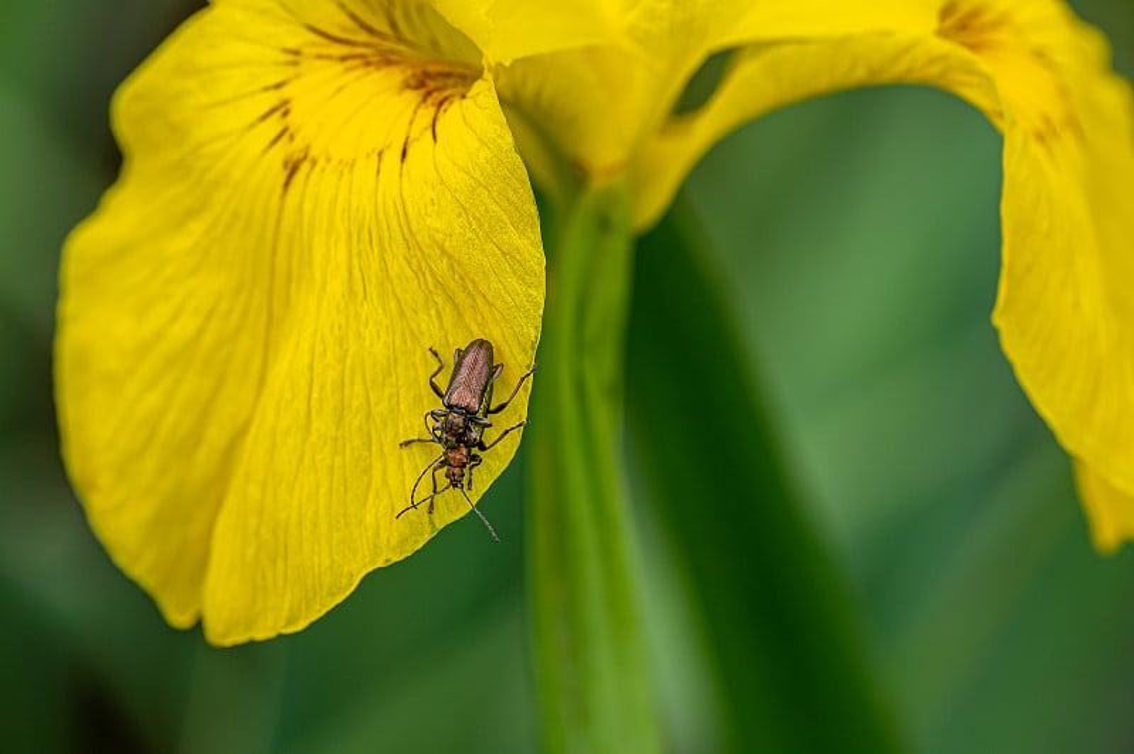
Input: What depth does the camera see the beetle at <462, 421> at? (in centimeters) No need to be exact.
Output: 14 centimeters.
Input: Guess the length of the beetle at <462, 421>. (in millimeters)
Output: 11 millimeters.
